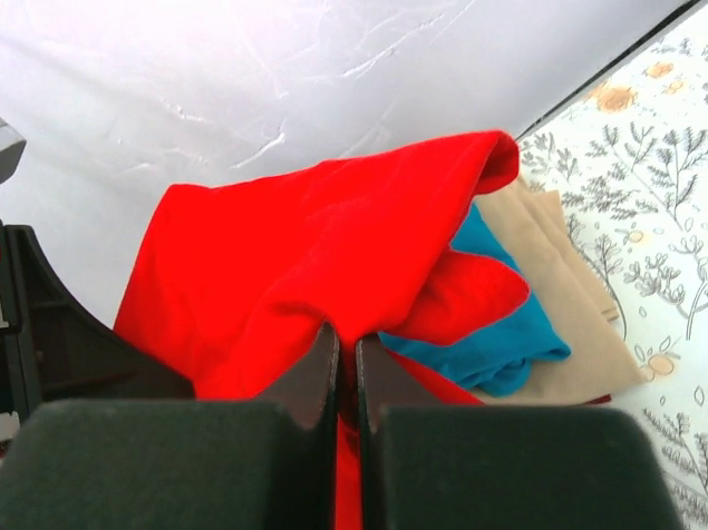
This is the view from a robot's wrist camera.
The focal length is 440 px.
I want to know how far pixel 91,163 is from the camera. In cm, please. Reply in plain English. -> Looks like 36.8 cm.
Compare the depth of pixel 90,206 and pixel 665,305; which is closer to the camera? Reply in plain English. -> It looks like pixel 665,305 is nearer.
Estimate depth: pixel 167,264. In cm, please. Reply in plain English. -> 24.5 cm.
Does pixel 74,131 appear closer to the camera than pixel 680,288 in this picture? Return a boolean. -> false
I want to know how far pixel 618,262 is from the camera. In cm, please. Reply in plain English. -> Its depth is about 30.4 cm.
